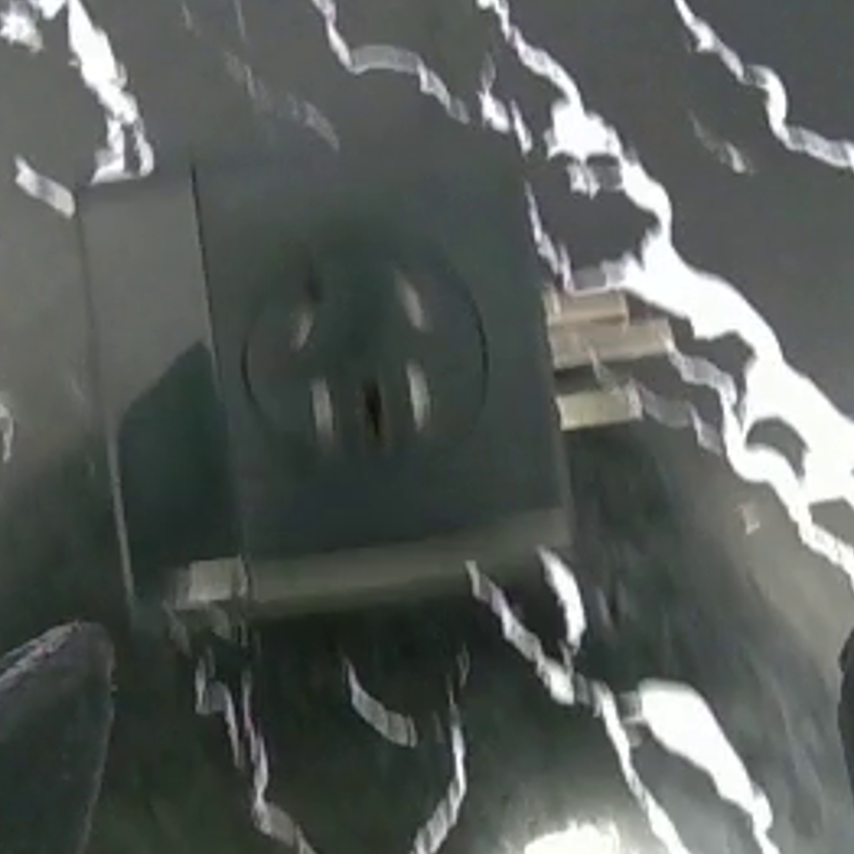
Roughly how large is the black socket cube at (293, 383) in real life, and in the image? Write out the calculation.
True size ~ 6.0 cm
Edges: (101, 406), (548, 354)
Size in the image = sqrt((548 - 101)**2 + (406 - 354)**2) = 450 px
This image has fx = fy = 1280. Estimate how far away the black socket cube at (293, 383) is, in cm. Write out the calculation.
Distance = focal length * true size / size in the image = 1280 * 6.0 / 450 = 17.1 cm
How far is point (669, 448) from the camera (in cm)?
22.9
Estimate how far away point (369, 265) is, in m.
0.164
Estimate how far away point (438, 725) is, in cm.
22.4
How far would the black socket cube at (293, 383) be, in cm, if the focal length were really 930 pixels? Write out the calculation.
Distance = focal length * true size / size in the image = 930 * 6.0 / 450 = 12.4 cm
